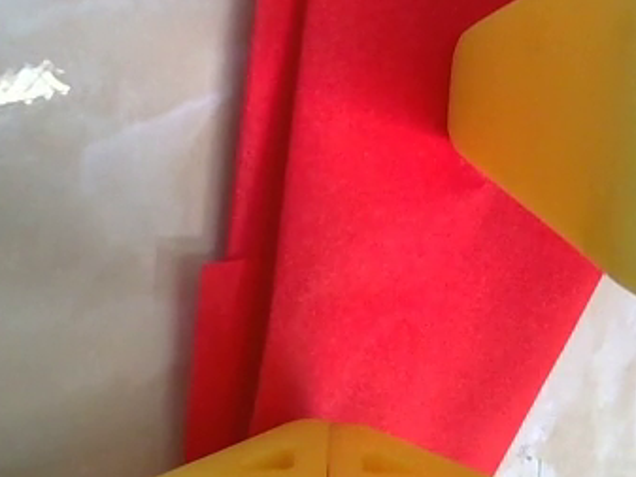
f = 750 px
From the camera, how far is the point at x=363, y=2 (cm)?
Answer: approx. 9.4 cm
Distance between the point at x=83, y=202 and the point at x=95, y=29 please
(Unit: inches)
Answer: approx. 0.7 in
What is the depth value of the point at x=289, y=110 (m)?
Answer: approx. 0.091 m
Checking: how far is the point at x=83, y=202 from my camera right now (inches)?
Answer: approx. 3.0 in
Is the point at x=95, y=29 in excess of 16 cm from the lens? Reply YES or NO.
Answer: NO
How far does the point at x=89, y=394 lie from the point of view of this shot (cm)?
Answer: approx. 8.1 cm
